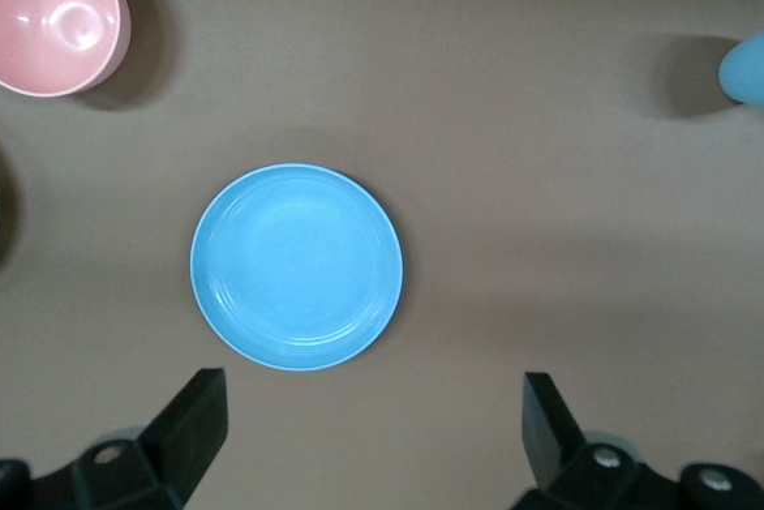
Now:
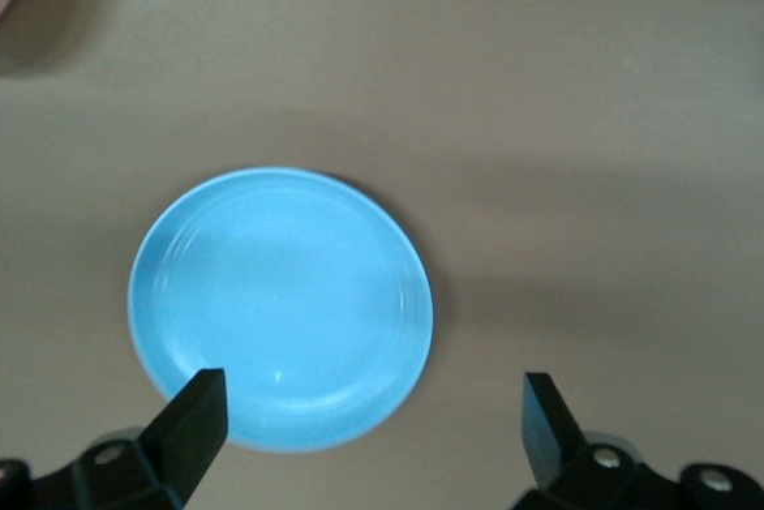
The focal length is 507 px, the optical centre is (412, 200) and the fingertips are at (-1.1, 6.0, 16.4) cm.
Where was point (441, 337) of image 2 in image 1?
[412, 287]
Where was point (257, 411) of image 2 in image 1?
[280, 345]
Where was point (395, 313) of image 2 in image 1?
[379, 268]
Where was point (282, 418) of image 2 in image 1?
[298, 349]
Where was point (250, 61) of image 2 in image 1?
[275, 95]
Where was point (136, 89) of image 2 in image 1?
[197, 115]
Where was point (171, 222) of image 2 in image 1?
[222, 202]
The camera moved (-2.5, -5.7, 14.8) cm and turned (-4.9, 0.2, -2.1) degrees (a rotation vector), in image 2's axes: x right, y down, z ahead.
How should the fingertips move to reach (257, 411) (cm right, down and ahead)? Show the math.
In image 1: (280, 345)
Lens distortion: small
Without the rotation = (280, 345) rotated by (4.9, -0.2, 2.1) degrees = (276, 294)
Disparity in y = 294 - 411 = -117 px
Pixels from centre = 294 - 200 = 94 px
Depth = (focal length × move down - pixels from centre × move ahead) / disparity = (507 × (-5.7) - 94 × 14.8) / (-117) = (-2889.9 - 1391.2) / (-117) = -4281.1 / (-117) = 36.6 cm
Right of the camera ≈ -11.3 cm
Down from the camera ≈ 15.4 cm
From the fingertips = (right, down, depth) - fingertips = (-11.3, 15.4, 36.6) - (-1.1, 6.0, 16.4) = (-10.2, 9.4, 20.2) cm
Would the fingertips close on that exact spot? no
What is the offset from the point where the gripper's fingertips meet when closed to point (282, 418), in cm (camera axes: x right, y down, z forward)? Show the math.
In image 1: (298, 349)
Lens distortion: small
Without the rotation = (298, 349) rotated by (4.9, -0.2, 2.1) degrees = (294, 299)
Disparity in y = 299 - 418 = -119 px
Pixels from centre = 299 - 200 = 99 px
Depth = (focal length × move down - pixels from centre × move ahead) / disparity = (507 × (-5.7) - 99 × 14.8) / (-119) = (-2889.9 - 1465.2) / (-119) = -4355.1 / (-119) = 36.6 cm
Right of the camera ≈ -9.5 cm
Down from the camera ≈ 15.9 cm
From the fingertips = (right, down, depth) - fingertips = (-9.5, 15.9, 36.6) - (-1.1, 6.0, 16.4) = (-8.4, 9.9, 20.2) cm
Would the fingertips close on that exact spot? no
